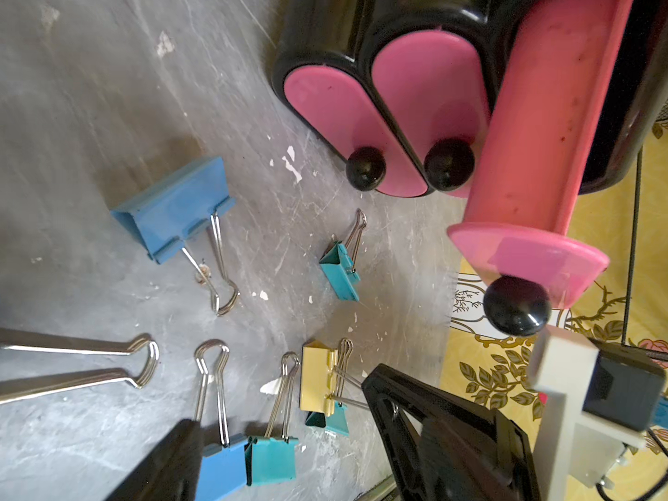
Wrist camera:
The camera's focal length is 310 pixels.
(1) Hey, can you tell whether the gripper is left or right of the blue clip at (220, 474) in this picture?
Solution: right
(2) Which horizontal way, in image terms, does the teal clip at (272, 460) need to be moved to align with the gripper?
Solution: right
